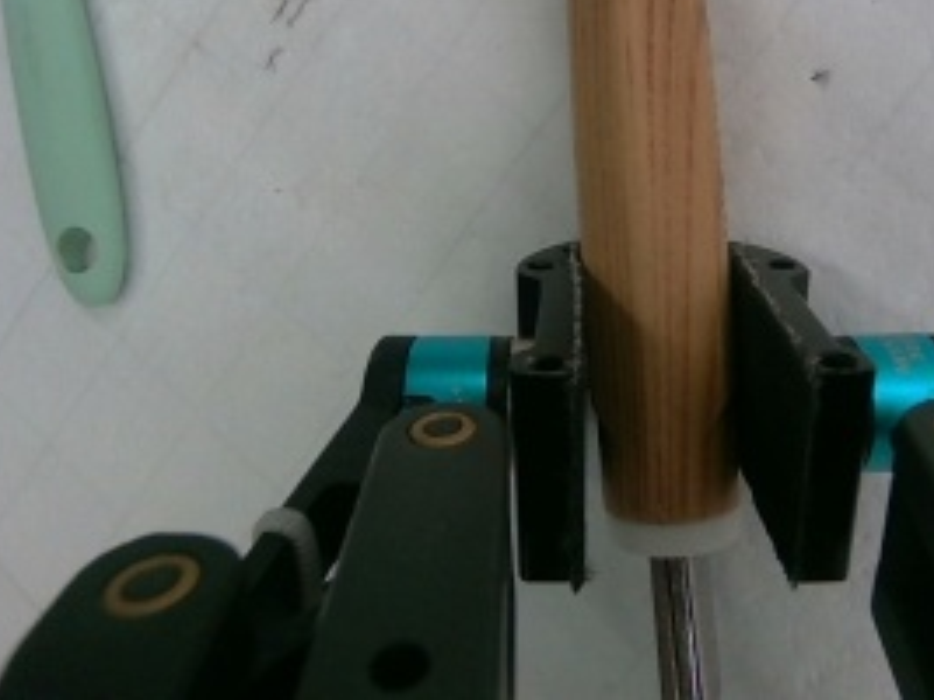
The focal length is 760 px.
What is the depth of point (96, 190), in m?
0.125
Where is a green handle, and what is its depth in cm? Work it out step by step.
Location: (50, 29)
Opposite edges: (14, 87), (101, 73)
Size in the image = sqrt((101 - 14)^2 + (87 - 73)^2) = 88 px
Actual size: about 1.5 cm
Depth = focal length * actual size / size in the image = 760 * 1.5 / 88 = 13.0 cm
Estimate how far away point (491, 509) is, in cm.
5.9
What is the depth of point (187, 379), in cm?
12.6
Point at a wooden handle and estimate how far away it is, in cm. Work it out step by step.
Location: (641, 40)
Opposite edges: (582, 194), (718, 187)
Size in the image = sqrt((718 - 582)^2 + (194 - 187)^2) = 136 px
Actual size: about 1.5 cm
Depth = focal length * actual size / size in the image = 760 * 1.5 / 136 = 8.4 cm
